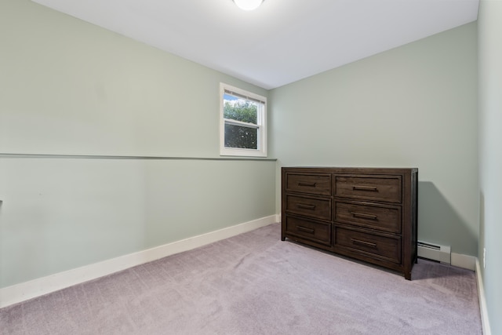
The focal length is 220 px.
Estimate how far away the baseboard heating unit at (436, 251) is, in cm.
215.2
